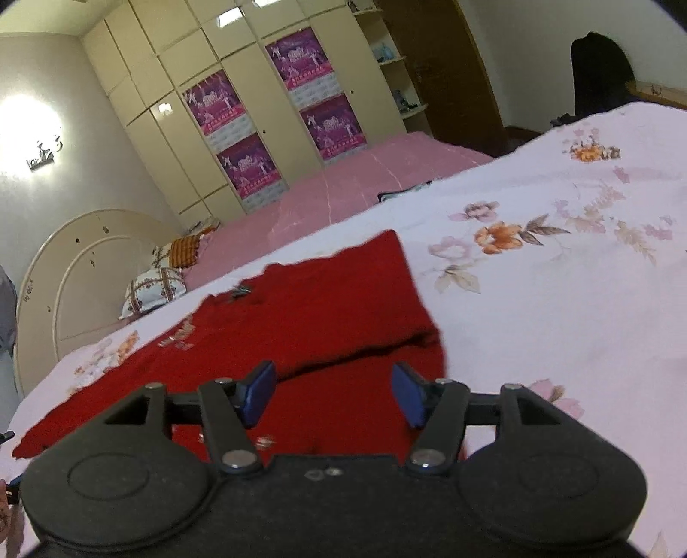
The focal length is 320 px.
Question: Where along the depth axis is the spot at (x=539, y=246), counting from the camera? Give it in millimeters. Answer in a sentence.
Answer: The distance between the lens and the spot at (x=539, y=246) is 258 mm.

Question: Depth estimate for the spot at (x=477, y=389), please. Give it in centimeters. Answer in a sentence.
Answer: From the viewpoint of this photo, the spot at (x=477, y=389) is 18.8 cm away.

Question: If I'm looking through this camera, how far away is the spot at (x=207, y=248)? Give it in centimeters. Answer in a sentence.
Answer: Measured from the camera, the spot at (x=207, y=248) is 192.8 cm away.

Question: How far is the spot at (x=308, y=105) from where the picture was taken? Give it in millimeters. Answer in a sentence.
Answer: The depth of the spot at (x=308, y=105) is 2158 mm.

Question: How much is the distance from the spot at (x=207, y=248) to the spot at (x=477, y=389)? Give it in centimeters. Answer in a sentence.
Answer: A string stretched from the spot at (x=207, y=248) to the spot at (x=477, y=389) would measure 201.2 cm.

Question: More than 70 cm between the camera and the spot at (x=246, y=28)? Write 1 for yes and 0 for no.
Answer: 1

